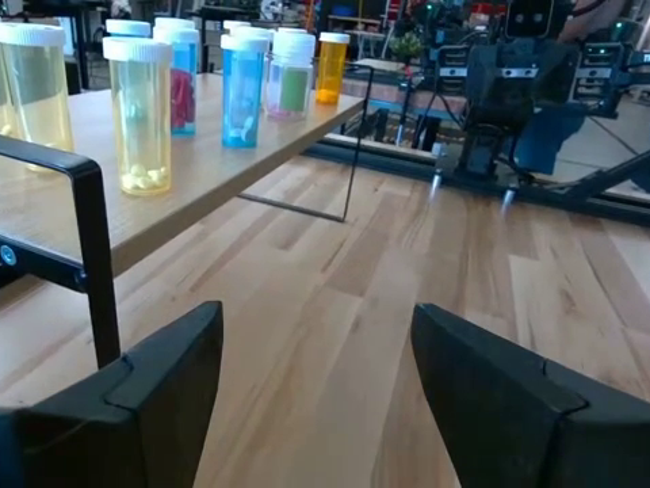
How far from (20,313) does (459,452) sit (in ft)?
1.14

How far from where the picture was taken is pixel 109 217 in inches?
6.44

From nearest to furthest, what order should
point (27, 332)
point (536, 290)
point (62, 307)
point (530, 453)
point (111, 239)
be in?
point (530, 453), point (111, 239), point (27, 332), point (62, 307), point (536, 290)

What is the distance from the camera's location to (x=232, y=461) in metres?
0.24

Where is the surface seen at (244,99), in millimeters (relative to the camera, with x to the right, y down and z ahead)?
(-48, -86, 257)

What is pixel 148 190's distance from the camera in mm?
187

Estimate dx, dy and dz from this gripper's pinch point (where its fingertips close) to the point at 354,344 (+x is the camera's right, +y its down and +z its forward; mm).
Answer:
(22, 59, 237)

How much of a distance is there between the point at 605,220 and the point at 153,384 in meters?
0.75

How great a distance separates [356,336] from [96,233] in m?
0.26

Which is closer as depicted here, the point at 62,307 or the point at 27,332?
the point at 27,332

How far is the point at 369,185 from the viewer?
67.9 centimetres

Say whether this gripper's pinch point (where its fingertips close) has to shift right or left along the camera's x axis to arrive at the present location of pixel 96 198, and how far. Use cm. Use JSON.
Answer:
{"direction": "left", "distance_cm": 6.9}

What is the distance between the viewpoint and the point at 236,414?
27.1 centimetres

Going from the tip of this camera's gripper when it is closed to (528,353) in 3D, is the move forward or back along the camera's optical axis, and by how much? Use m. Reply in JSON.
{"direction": "back", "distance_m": 0.028}

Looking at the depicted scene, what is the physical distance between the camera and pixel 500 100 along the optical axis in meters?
0.58

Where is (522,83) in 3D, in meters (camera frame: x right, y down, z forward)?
(0.238, -0.195, 0.556)

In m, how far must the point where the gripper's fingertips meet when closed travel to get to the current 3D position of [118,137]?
0.13

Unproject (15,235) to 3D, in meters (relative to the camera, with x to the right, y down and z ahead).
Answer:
(-0.107, -0.003, 0.142)

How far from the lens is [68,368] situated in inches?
10.96

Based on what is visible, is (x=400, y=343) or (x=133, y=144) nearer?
(x=133, y=144)

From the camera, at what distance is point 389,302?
405mm

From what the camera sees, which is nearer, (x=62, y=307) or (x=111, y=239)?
(x=111, y=239)

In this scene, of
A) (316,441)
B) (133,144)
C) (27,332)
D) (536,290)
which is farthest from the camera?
(536,290)

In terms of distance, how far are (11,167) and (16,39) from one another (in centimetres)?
5.9

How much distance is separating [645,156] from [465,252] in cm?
32.6

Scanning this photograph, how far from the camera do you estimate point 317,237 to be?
0.50 metres

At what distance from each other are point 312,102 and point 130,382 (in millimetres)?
398
